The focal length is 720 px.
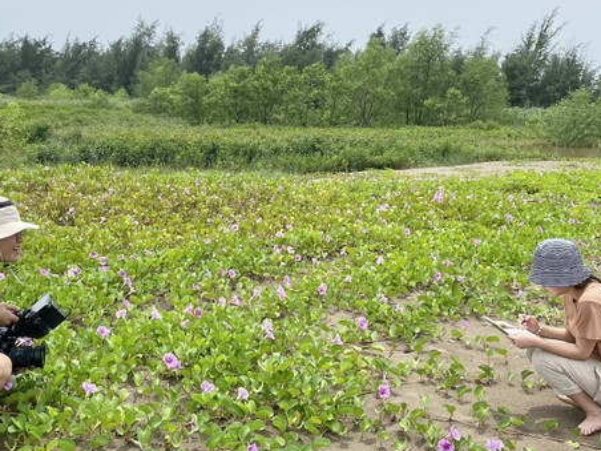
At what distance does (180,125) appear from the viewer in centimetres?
3822

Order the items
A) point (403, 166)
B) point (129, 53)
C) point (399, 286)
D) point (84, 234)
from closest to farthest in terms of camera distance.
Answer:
1. point (399, 286)
2. point (84, 234)
3. point (403, 166)
4. point (129, 53)

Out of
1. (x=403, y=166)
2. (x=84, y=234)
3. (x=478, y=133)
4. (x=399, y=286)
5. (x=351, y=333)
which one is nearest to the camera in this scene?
(x=351, y=333)

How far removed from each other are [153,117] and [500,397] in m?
39.2

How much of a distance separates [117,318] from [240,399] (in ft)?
5.00

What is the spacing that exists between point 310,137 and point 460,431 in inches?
896

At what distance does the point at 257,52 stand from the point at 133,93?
12.7 meters

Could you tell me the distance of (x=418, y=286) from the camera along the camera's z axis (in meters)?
6.40

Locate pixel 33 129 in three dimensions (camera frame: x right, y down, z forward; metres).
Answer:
(-10.14, -3.64, 27.09)

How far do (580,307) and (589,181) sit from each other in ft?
34.5

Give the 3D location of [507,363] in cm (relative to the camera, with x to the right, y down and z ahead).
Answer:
(135, 91, 482)

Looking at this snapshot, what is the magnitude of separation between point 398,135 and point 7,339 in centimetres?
3058

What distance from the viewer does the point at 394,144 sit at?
26.2m

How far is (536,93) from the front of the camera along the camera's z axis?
58741 mm

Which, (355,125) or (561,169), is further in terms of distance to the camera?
(355,125)

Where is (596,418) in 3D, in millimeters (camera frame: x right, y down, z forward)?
(1532, 1001, 3829)

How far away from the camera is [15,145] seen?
1744 cm

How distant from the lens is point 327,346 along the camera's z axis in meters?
4.65

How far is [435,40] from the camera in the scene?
4602 centimetres

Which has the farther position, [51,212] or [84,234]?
[51,212]

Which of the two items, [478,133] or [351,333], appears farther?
[478,133]

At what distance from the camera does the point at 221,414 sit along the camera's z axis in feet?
12.3

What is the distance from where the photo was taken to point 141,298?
216 inches
